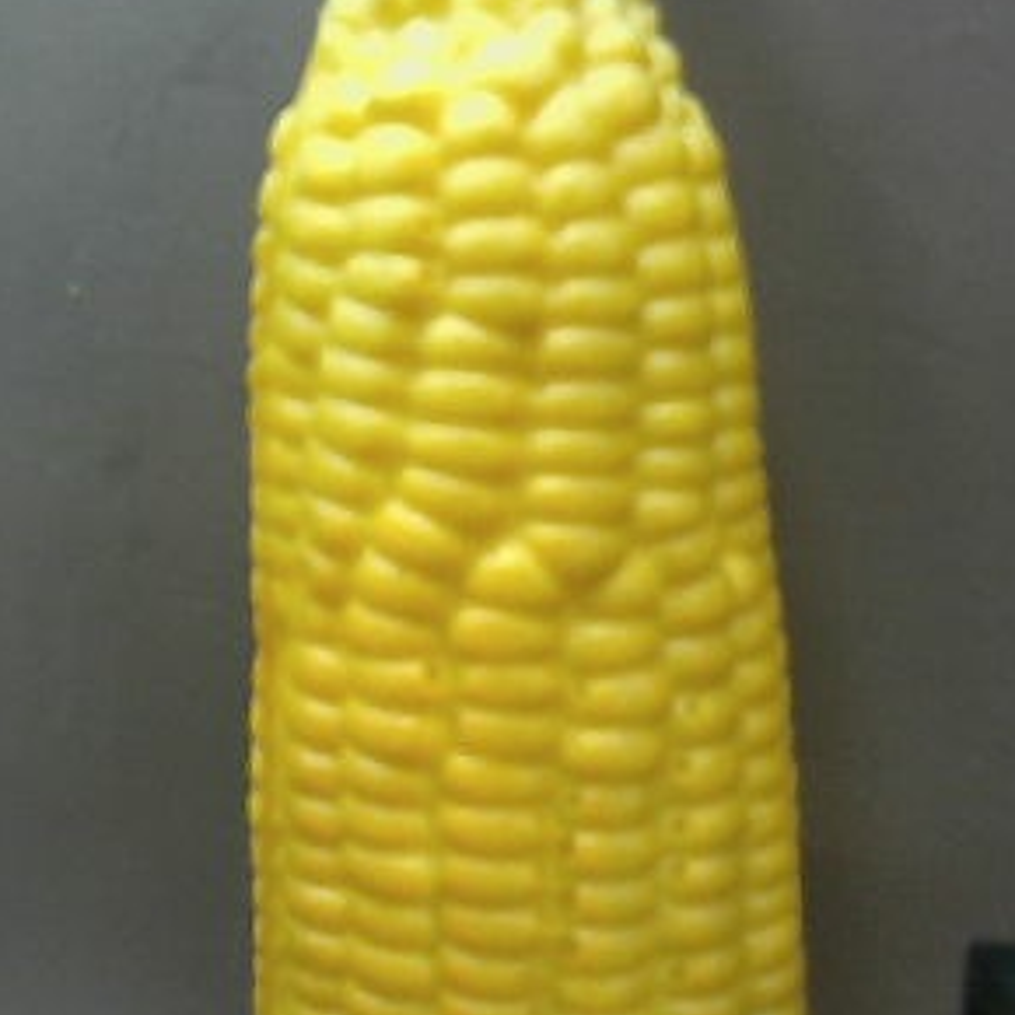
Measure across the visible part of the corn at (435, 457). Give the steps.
True size ≈ 4.1 cm
Edge pixels: (252, 464), (759, 446)
Size in the image = √((759 − 252)² + (464 − 446)²) = 507 px
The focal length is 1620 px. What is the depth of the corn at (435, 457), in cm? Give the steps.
Depth = focal length × true size / size in the image = 1620 × 4.1 / 507 = 13.1 cm
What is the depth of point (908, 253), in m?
0.147
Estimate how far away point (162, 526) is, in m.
0.175
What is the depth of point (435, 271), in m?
0.119
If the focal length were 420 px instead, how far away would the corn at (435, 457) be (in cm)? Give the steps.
Depth = focal length × true size / size in the image = 420 × 4.1 / 507 = 3.4 cm
